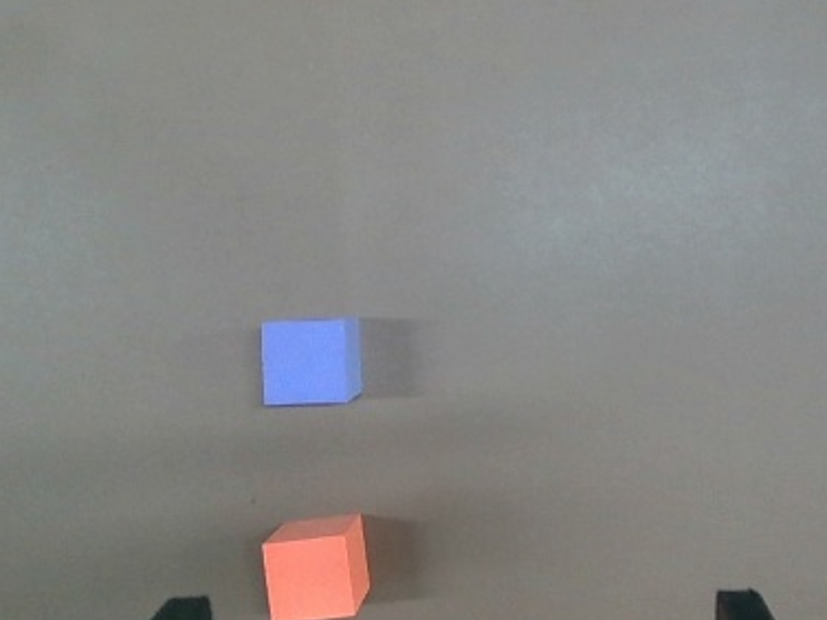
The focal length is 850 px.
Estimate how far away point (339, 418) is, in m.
0.673
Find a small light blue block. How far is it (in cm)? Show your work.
Location: (309, 355)
Edge pixels: (262, 364), (359, 360)
Size in pixels = √((359 - 262)² + (364 - 360)²) = 97 px
Physical size ≈ 6.9 cm
Distance from the camera = focal length × physical size / size in pixels = 850 × 6.9 / 97 = 60.5 cm
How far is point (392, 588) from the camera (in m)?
0.677
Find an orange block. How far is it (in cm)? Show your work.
Location: (313, 559)
Edge pixels: (310, 519), (321, 617)
Size in pixels = √((321 - 310)² + (617 - 519)²) = 99 px
Physical size ≈ 7.2 cm
Distance from the camera = focal length × physical size / size in pixels = 850 × 7.2 / 99 = 61.8 cm
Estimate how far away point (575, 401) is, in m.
0.670
